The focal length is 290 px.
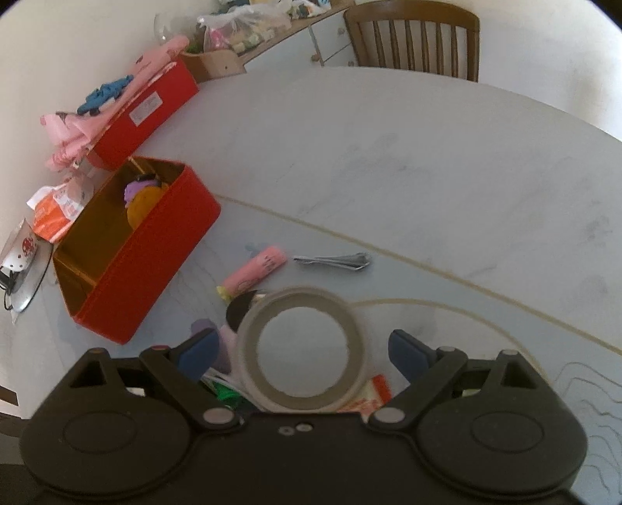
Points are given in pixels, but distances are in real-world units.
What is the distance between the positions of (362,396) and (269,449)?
120 millimetres

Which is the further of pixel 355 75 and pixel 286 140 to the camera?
pixel 355 75

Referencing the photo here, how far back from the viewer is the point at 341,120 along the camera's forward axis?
0.306m

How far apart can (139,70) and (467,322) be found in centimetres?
76.2

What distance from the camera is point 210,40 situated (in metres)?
0.522

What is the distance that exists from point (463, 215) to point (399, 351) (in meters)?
0.141

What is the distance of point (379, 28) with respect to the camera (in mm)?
705

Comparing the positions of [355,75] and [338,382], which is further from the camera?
[355,75]

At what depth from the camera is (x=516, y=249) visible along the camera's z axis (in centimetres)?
17.0

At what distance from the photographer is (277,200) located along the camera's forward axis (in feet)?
0.879

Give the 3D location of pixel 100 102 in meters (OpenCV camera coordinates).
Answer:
(-0.385, -0.310, 0.379)

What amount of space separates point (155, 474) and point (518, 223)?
0.821 ft

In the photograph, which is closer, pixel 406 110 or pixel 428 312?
pixel 428 312

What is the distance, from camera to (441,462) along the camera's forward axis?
40mm

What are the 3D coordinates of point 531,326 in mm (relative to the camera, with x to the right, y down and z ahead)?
(148, 39, 142)

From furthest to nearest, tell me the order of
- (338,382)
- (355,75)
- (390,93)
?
1. (355,75)
2. (390,93)
3. (338,382)

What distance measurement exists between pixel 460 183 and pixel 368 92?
20.0 cm

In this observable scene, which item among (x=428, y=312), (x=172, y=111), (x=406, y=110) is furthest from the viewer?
(x=172, y=111)

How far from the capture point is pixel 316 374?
0.503 feet

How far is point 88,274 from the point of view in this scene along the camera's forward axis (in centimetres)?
32.2

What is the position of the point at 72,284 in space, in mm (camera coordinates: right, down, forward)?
(-280, 22, 267)

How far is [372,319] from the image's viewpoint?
0.604ft

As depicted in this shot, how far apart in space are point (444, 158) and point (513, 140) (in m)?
0.090
